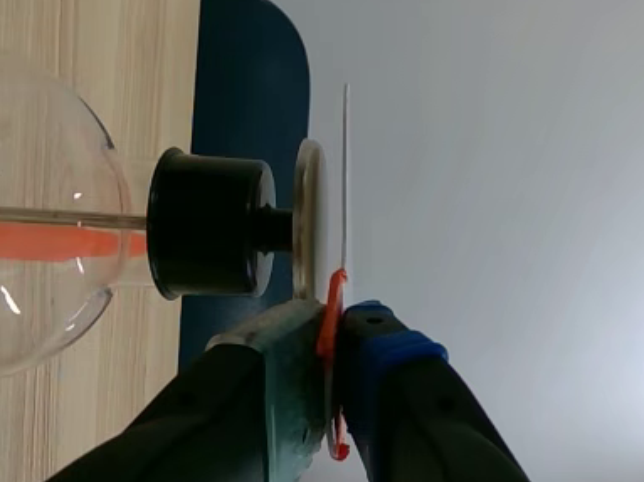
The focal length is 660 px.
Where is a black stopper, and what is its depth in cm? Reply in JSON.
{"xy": [216, 227], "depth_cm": 15.3}
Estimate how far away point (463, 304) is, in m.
1.512
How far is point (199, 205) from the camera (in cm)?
15.2
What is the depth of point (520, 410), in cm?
189.7
